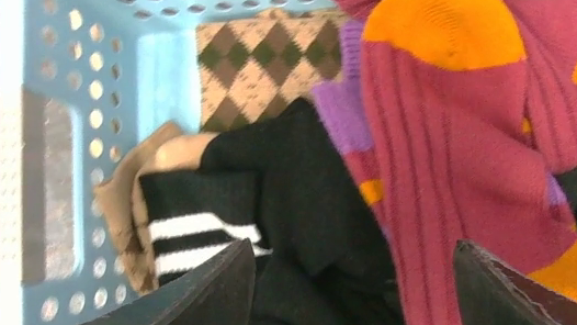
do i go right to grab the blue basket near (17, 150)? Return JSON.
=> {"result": false}
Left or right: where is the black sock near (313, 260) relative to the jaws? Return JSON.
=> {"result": "left"}
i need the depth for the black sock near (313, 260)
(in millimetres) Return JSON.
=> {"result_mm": 209}
